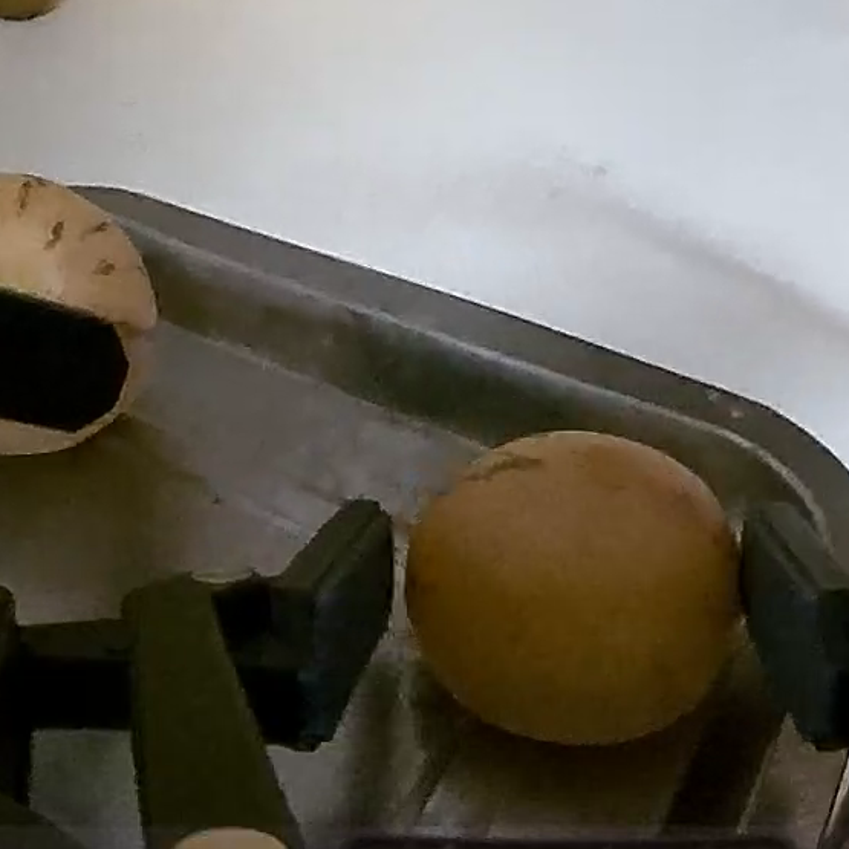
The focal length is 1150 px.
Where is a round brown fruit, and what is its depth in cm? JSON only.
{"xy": [574, 575], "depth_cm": 12.9}
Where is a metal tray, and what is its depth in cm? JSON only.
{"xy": [311, 383], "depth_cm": 21.5}
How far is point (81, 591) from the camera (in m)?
0.170
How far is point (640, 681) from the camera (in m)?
0.129
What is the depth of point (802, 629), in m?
0.105
